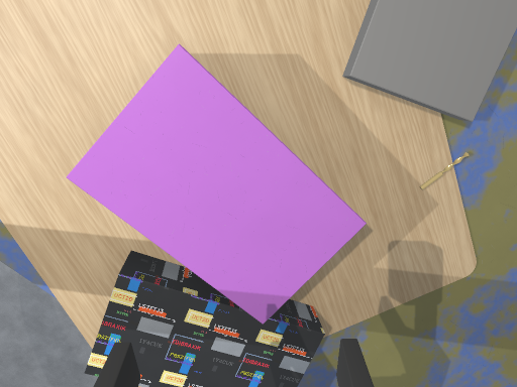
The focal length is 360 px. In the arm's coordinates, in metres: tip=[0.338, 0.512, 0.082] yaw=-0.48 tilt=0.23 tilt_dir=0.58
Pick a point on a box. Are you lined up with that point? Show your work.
Box: at (216, 188)
Going straight down, the gripper lands at: (225, 206)
Offset right in the picture: about -0.006 m
Offset up in the picture: about 0.014 m
Picture right, in the arm's axes = (cos(yaw), sin(yaw)) = (cos(-0.48), sin(-0.48)) = (0.887, -0.462)
Picture up, in the arm's axes = (-sin(yaw), cos(yaw)) = (0.462, 0.887)
Move = offset right * picture right + offset up * picture up = -0.006 * (0.887, -0.462) + 0.014 * (0.462, 0.887) = (0.001, 0.015) m
Goal = tip + move = (0.338, 0.512) + (0.001, 0.015) = (0.339, 0.527) m
Distance to move = sqrt(0.001^2 + 0.015^2) = 0.015 m
Lined up (within 0.02 m)? 0.015 < 0.02, so yes
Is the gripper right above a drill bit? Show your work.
Drill bit: at (441, 172)
Going straight down, the gripper lands at: (225, 206)
Offset right in the picture: about 0.221 m
Offset up in the picture: about -0.002 m
Picture right, in the arm's axes = (cos(yaw), sin(yaw)) = (cos(-0.48), sin(-0.48)) = (0.887, -0.462)
Picture up, in the arm's axes = (-sin(yaw), cos(yaw)) = (0.462, 0.887)
Move = offset right * picture right + offset up * picture up = 0.221 * (0.887, -0.462) + (-0.002) * (0.462, 0.887) = (0.195, -0.104) m
Goal = tip + move = (0.338, 0.512) + (0.195, -0.104) = (0.533, 0.408) m
Distance to move = sqrt(0.195^2 + (-0.104)^2) = 0.221 m
Lined up (within 0.02 m)? 0.221 >= 0.02, so no
